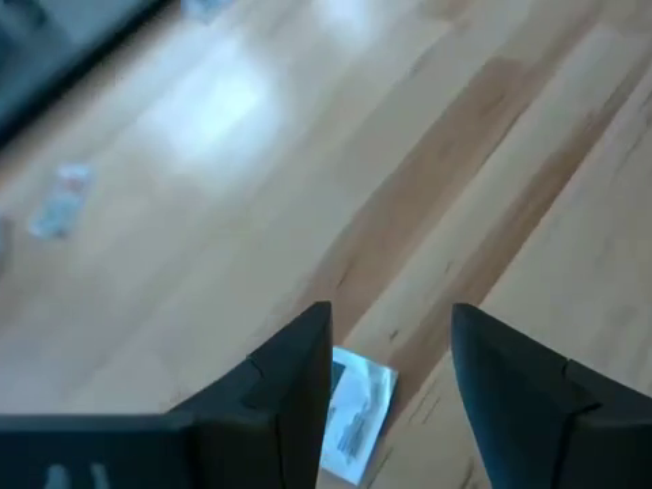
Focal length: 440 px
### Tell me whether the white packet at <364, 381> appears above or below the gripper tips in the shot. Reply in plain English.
The white packet at <364, 381> appears below the gripper tips in the shot.

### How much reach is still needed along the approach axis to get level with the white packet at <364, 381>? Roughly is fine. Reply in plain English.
The forward distance from the fingertips along the approach axis to the white packet at <364, 381> is 8 centimeters.

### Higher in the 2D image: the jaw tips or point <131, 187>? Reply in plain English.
Point <131, 187> is higher in the 2D image.

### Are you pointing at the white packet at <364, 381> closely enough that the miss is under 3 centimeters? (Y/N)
N

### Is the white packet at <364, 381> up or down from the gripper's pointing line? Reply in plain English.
For pointing at the white packet at <364, 381>, the required vertical shift in the gripper's own frame is down.

